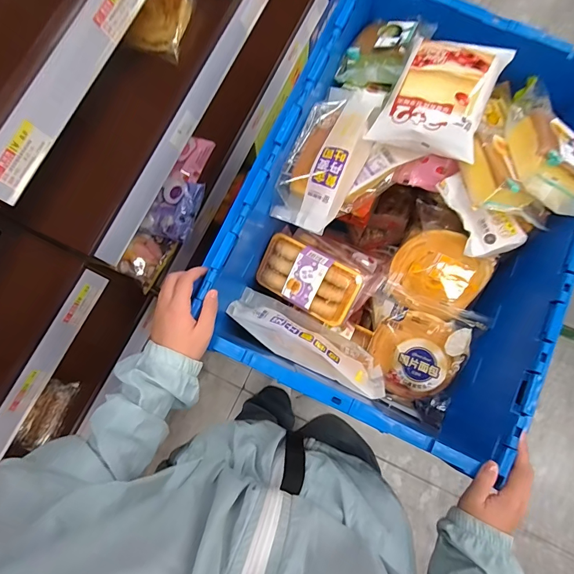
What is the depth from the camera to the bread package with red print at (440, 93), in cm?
48.0
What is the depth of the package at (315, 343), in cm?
54.9
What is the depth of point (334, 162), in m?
0.483
